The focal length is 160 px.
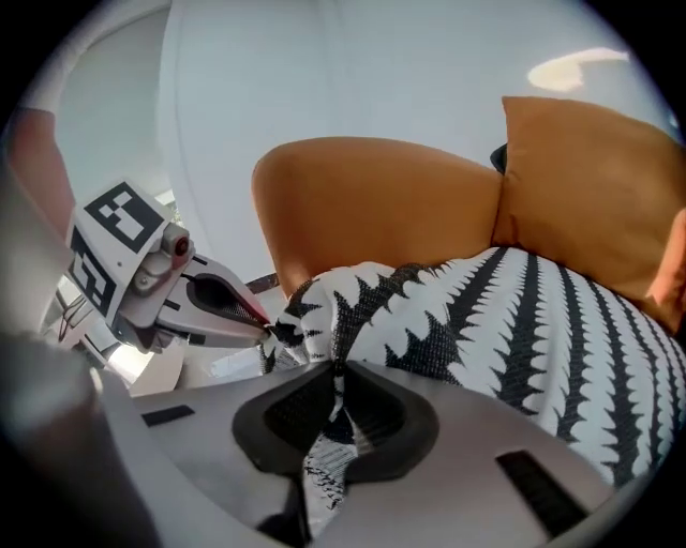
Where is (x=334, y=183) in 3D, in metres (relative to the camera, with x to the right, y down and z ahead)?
(-0.007, -0.078, 0.123)

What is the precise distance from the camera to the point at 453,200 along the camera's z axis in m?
0.181

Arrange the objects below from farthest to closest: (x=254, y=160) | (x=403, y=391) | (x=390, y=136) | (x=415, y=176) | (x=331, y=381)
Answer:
(x=254, y=160), (x=390, y=136), (x=415, y=176), (x=331, y=381), (x=403, y=391)

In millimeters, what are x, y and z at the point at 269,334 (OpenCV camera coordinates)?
(-77, 60, 156)

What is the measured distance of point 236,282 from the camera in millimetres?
166

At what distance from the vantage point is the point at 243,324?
138 millimetres

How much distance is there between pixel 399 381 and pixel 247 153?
1039mm

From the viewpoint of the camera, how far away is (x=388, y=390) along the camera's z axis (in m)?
0.066

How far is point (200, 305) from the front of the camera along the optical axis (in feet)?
0.380

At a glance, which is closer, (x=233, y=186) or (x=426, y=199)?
(x=426, y=199)

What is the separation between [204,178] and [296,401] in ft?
3.425

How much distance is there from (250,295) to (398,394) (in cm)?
17.2

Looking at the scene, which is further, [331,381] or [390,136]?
[390,136]

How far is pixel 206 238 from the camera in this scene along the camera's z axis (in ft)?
2.417

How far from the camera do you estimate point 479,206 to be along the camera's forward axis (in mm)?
207

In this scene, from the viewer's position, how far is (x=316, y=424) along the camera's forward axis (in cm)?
7.9

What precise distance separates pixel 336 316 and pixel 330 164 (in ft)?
0.390
